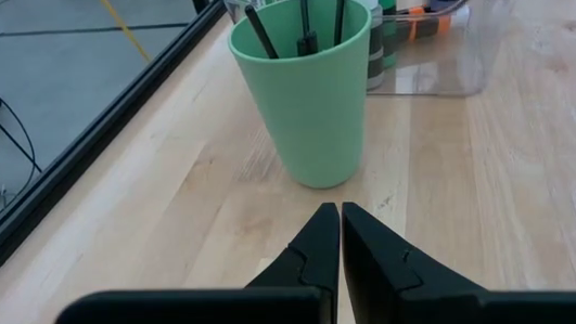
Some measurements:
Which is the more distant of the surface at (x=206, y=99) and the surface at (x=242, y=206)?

surface at (x=206, y=99)

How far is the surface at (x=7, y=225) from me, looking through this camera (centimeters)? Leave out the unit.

30

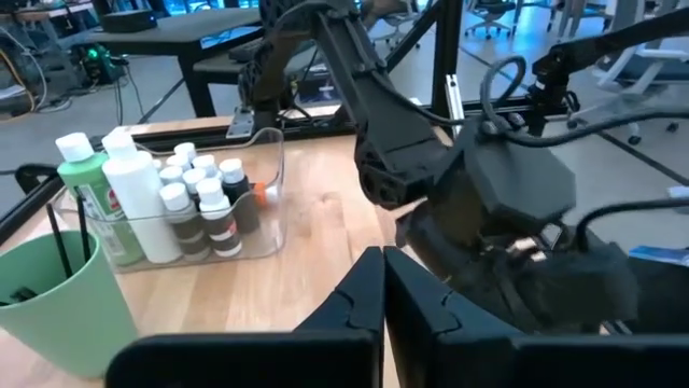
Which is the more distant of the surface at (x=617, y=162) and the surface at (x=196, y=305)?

surface at (x=617, y=162)

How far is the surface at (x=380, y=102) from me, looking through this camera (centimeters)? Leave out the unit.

31

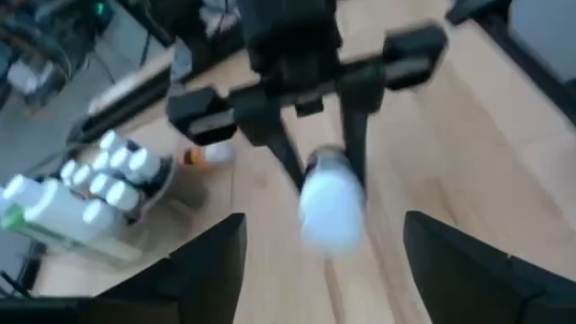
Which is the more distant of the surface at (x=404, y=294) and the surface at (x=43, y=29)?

surface at (x=43, y=29)

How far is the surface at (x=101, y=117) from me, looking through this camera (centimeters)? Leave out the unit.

73

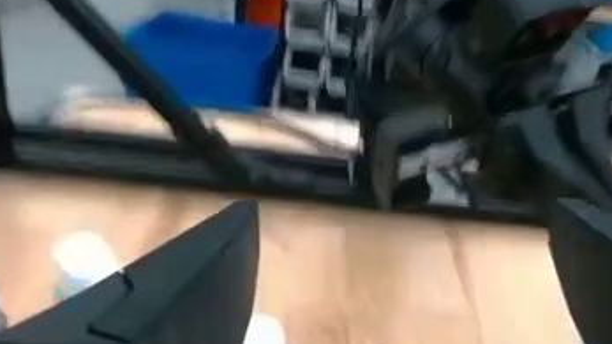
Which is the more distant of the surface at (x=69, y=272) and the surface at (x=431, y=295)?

surface at (x=431, y=295)

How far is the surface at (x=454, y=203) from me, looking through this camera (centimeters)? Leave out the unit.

53

